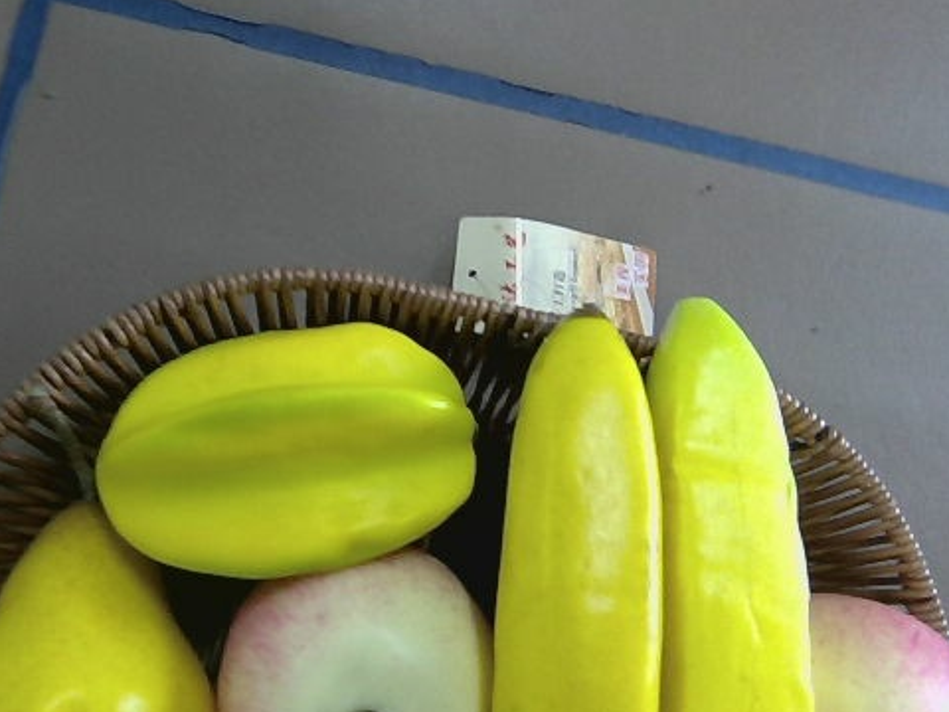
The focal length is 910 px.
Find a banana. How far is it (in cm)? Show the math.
Position in the image: (580, 566)
Edge pixels: (501, 565), (659, 568)
Apparent size = √((659 - 501)² + (568 - 565)²) = 158 px
Actual size ≈ 3.7 cm
Distance = focal length × actual size / apparent size = 910 × 3.7 / 158 = 21.3 cm
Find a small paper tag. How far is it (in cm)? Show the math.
Position in the image: (515, 260)
Edge pixels: (458, 246), (652, 292)
Apparent size = √((652 - 458)² + (292 - 246)²) = 199 px
Actual size ≈ 7.0 cm
Distance = focal length × actual size / apparent size = 910 × 7.0 / 199 = 32.0 cm
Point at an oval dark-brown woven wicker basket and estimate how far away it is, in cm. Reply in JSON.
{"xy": [12, 477], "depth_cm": 25.6}
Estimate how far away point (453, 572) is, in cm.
25.5
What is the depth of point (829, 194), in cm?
33.6
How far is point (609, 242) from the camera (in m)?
0.32
